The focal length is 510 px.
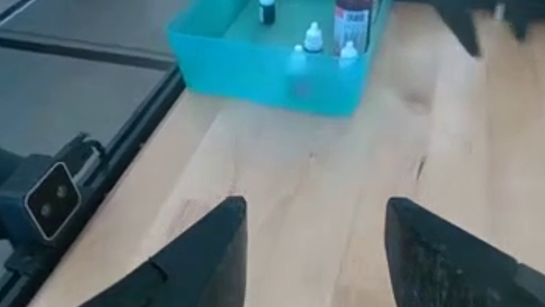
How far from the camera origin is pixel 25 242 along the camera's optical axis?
343 mm

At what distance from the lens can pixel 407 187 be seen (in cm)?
38.9

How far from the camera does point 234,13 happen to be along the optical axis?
577 millimetres

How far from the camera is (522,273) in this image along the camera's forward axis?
71 mm

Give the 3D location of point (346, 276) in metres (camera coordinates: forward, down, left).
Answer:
(0.334, 0.081, -0.049)

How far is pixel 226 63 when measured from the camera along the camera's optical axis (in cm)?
44.9

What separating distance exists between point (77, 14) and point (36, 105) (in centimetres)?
72.8

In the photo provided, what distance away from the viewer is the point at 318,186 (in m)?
0.394

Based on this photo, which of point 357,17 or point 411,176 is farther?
point 357,17

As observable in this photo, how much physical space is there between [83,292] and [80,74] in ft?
5.964

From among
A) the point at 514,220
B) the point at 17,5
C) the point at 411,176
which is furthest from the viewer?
the point at 17,5

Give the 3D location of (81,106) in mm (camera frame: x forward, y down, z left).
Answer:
(1822, -172, 693)

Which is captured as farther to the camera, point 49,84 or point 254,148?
point 49,84

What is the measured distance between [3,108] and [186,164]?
66.50 inches

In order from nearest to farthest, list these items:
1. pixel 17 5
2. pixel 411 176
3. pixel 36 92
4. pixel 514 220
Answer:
pixel 514 220 < pixel 411 176 < pixel 36 92 < pixel 17 5

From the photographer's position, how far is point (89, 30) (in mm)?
2254

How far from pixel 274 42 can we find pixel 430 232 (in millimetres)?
483

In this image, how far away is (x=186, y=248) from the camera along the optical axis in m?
0.080

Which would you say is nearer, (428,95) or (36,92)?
(428,95)

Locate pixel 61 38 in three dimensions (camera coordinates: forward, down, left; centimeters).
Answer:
(221.1, -51.3, 93.5)

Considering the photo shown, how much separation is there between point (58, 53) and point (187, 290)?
226.8 centimetres

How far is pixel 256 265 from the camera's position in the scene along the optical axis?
0.342m

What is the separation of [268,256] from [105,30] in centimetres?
214.0
